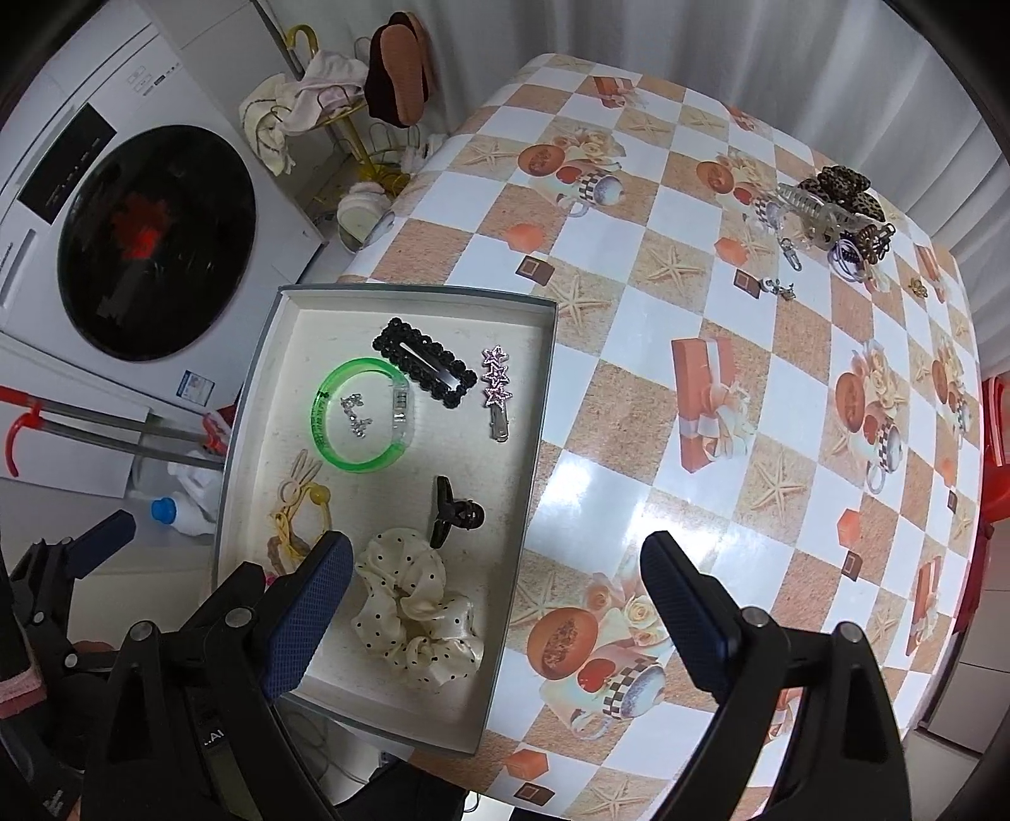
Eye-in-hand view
<question>How far away does the white tray sit from the point where this was shot? Measure in centimeters.</question>
<answer>27.3</answer>
<question>Would a 1.4 centimeters slot accommodate the black beaded clip at <433, 366> widthwise?</question>
<answer>No</answer>
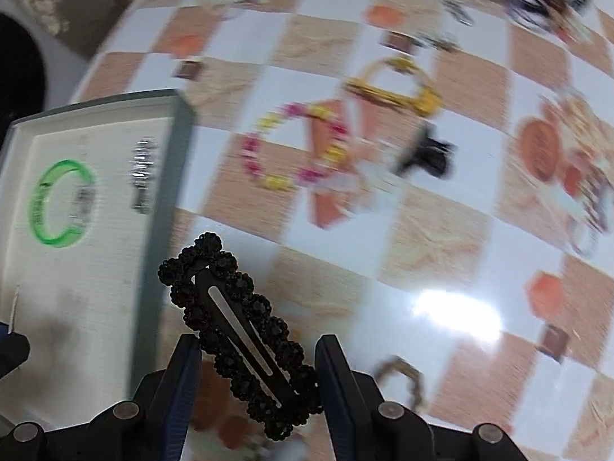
<question>How far away does the black beaded hair clip at <204, 279> sit from the point where this was shot? Measure in centimeters.</question>
<answer>12.6</answer>
<question>Would a 1 centimeter slot accommodate the black beaded hair clip at <204, 279> widthwise?</question>
<answer>No</answer>
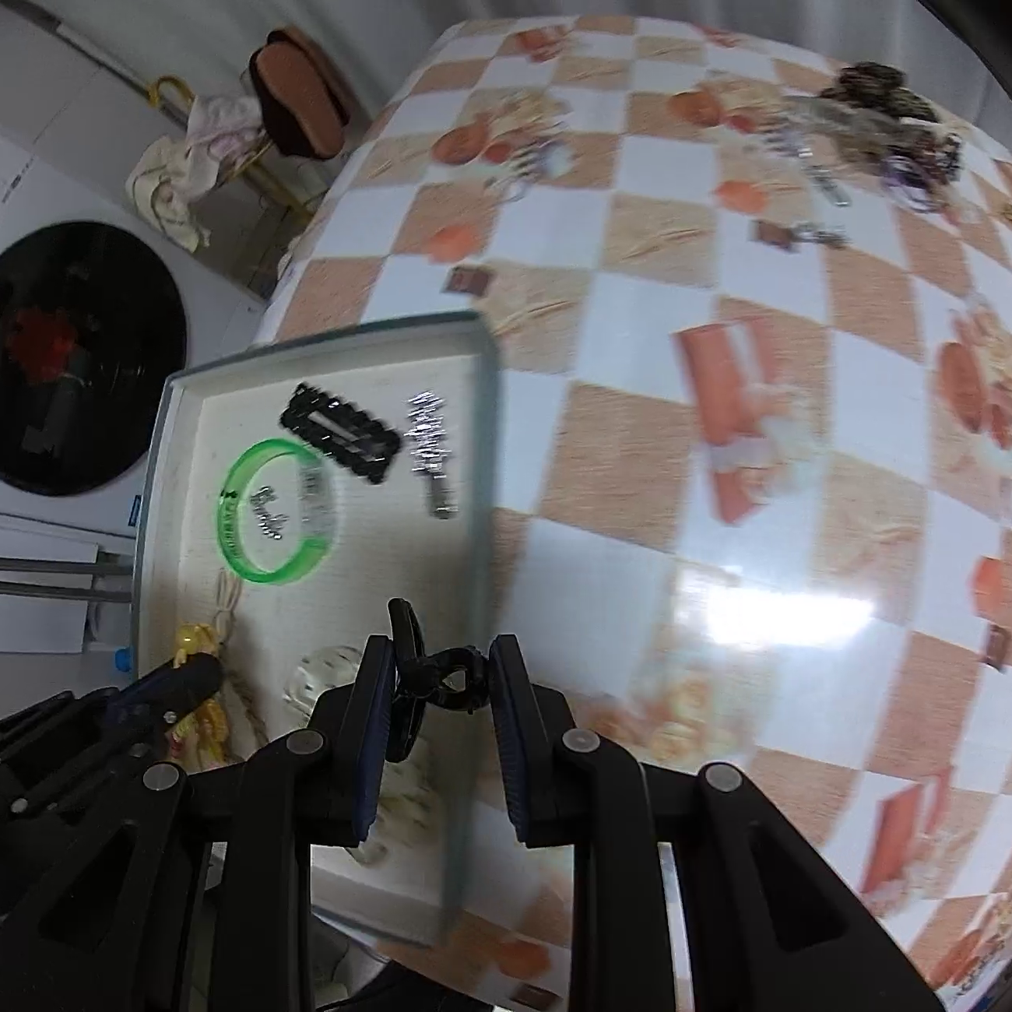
<question>How far away does the black beaded clip sit from the point where this was shot? Measure in centimeters.</question>
<answer>23.7</answer>
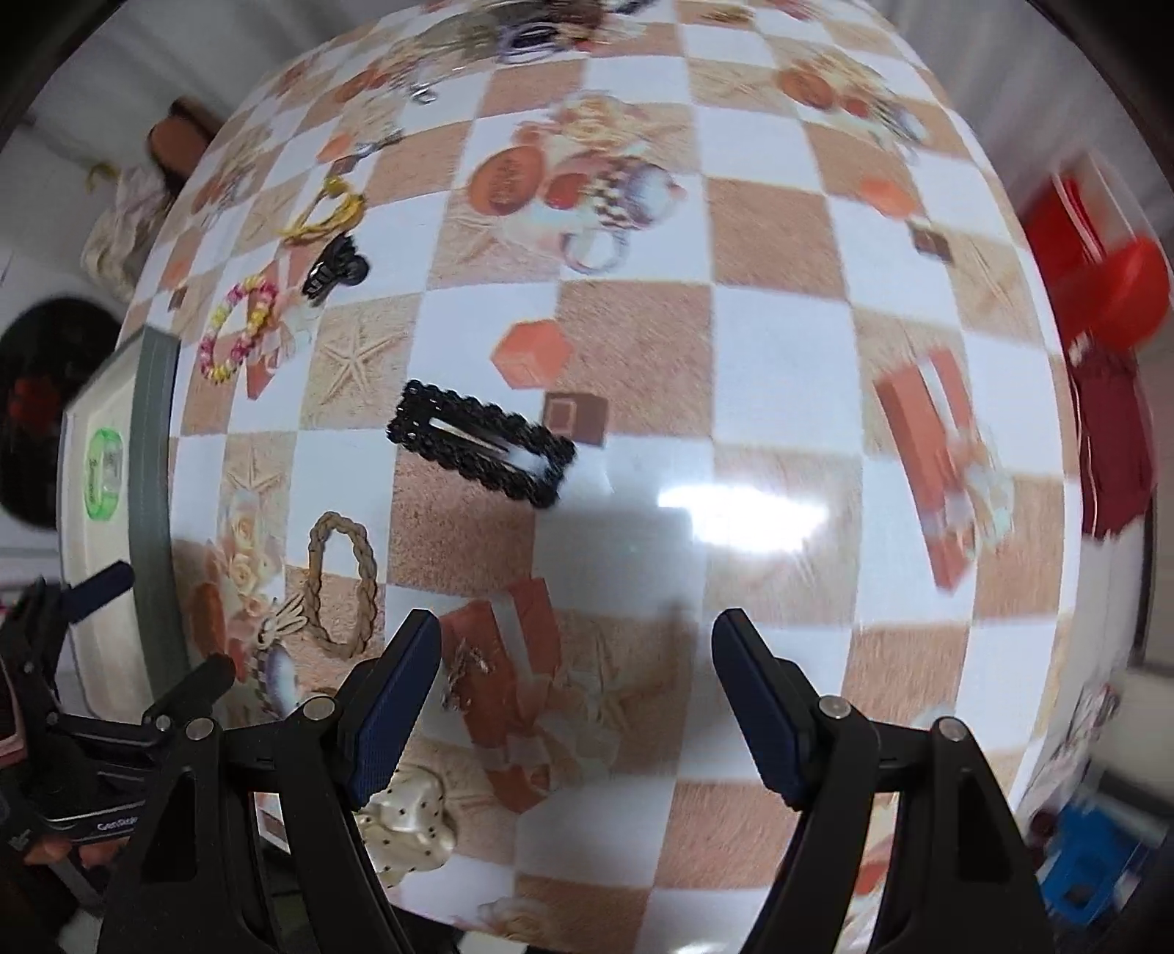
<question>How far away does the black beaded hair clip at <491, 445> sit from the point where this was shot? Measure in centimeters.</question>
<answer>17.0</answer>
